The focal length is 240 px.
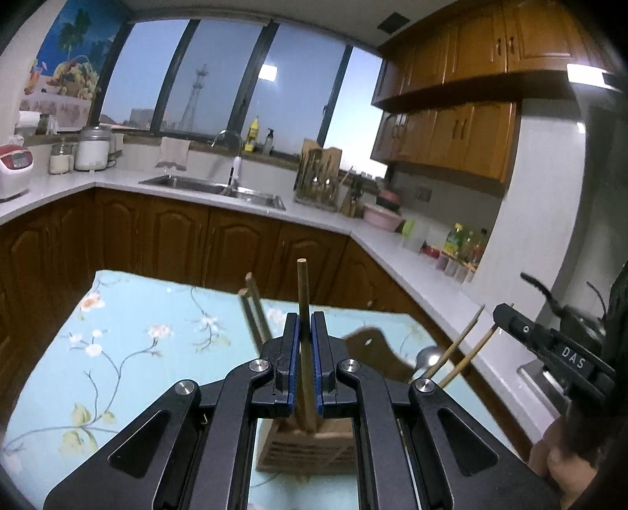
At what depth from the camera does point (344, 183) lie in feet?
5.226

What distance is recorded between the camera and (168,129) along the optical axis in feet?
4.798

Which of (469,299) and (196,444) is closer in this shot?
(196,444)

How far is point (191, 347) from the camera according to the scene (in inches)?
13.23

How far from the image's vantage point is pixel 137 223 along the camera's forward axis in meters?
1.031

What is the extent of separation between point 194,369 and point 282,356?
28.9cm

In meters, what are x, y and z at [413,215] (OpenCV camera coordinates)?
(0.784, -0.298, 1.565)

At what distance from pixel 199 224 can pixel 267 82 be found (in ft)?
4.130

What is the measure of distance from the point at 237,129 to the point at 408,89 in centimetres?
121.6

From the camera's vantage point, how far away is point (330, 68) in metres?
1.510

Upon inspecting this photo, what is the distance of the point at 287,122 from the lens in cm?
163.4

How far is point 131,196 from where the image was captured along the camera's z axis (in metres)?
0.973

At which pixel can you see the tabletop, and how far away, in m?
(117, 353), 0.259 m

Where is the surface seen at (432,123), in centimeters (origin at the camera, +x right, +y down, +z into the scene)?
(71.7, -73.7, 104.2)

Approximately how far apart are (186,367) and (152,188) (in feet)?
3.383

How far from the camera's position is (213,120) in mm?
1520

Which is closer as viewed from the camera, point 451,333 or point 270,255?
point 451,333

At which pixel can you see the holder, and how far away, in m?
[301, 451], 0.165 m

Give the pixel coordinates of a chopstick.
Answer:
(303, 297)

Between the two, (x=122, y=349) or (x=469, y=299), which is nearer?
(x=122, y=349)
